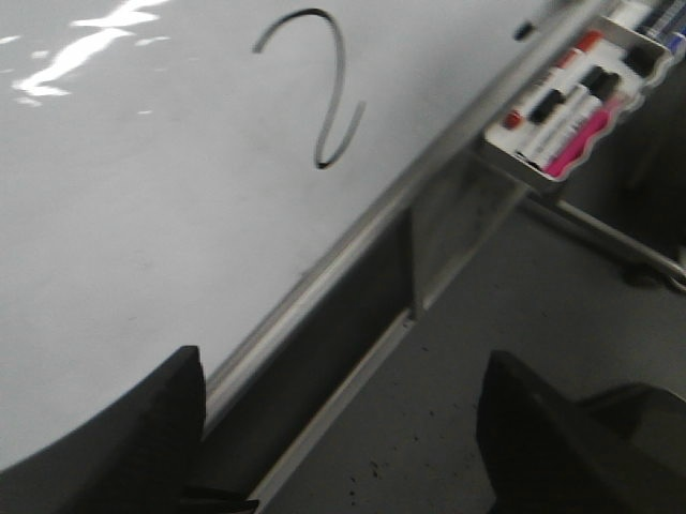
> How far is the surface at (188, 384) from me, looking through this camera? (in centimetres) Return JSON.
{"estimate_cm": 10.1}
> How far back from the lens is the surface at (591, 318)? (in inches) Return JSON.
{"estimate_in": 44.1}
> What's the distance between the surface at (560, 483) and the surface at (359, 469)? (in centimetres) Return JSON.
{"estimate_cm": 106.1}
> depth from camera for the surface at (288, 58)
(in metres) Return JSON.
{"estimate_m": 0.270}
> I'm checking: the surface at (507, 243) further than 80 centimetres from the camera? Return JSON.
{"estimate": true}
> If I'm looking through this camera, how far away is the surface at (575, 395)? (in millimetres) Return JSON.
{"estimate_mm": 1056}
